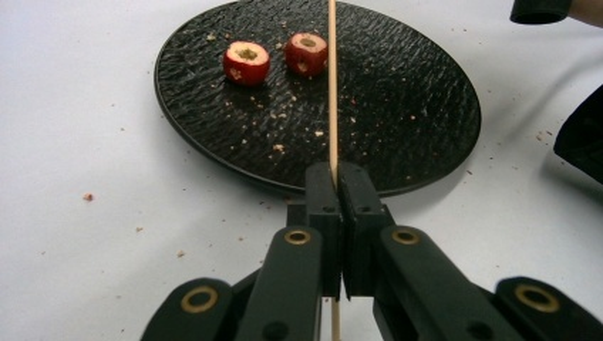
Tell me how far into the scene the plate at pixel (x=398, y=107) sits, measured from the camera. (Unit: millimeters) around 207 millimeters
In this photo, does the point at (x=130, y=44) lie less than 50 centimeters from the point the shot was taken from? yes
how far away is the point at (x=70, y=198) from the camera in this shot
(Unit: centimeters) around 14.8 centimeters
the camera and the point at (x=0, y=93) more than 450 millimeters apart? no
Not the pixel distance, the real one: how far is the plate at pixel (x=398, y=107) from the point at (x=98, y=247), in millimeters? around 187 millimeters
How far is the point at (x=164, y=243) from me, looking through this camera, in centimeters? around 14.0 centimeters
